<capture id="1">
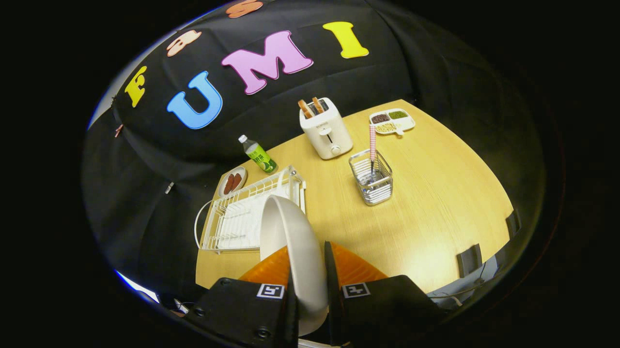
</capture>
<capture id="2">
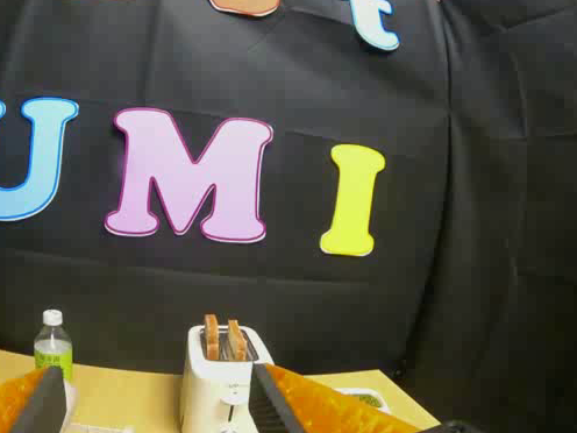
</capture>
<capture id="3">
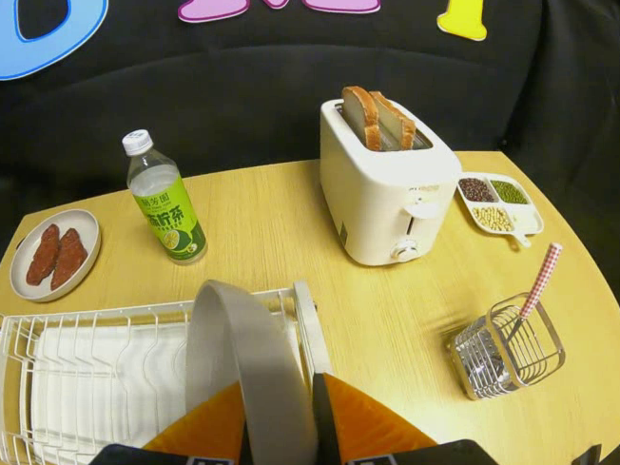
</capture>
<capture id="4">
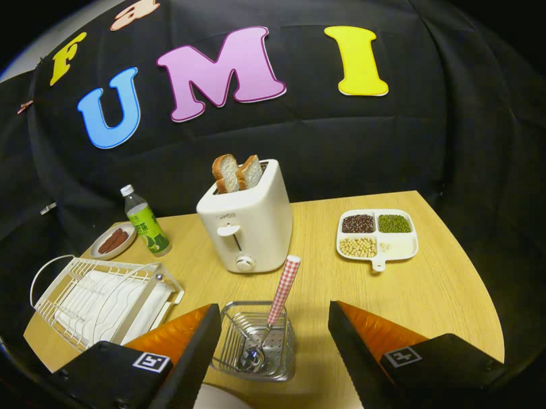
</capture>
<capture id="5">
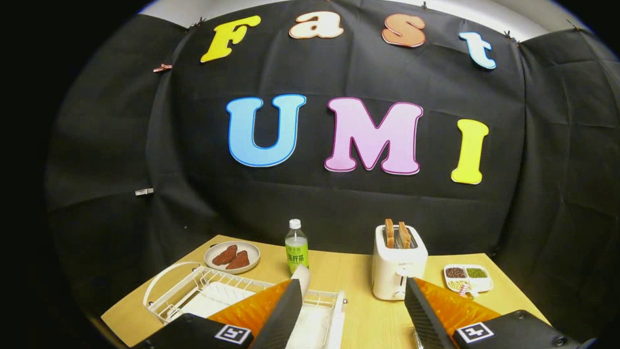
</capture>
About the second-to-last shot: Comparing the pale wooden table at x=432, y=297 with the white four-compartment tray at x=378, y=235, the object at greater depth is the white four-compartment tray.
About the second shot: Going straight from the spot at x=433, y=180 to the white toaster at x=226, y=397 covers 88.6 cm.
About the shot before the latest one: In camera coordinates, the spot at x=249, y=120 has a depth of 58.4 cm.
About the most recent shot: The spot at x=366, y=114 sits 72.1 cm from the camera.
